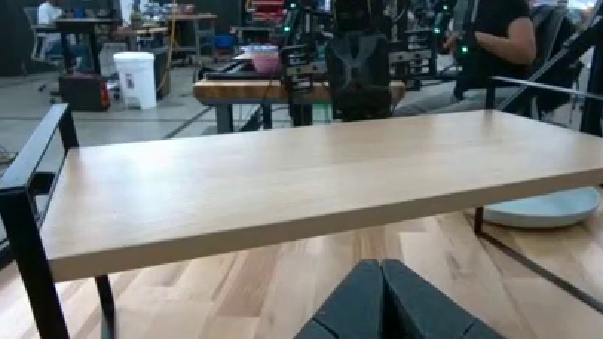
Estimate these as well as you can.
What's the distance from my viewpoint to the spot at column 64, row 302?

~44.6 centimeters.

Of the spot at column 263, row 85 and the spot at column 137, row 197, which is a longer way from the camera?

The spot at column 263, row 85.

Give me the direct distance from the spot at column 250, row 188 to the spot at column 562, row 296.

~32.1 centimeters.

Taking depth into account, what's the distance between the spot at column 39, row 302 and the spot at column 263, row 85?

~158.5 centimeters.

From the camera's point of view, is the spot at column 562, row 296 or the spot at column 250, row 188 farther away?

The spot at column 562, row 296.

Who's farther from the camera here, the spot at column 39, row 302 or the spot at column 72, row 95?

The spot at column 72, row 95.

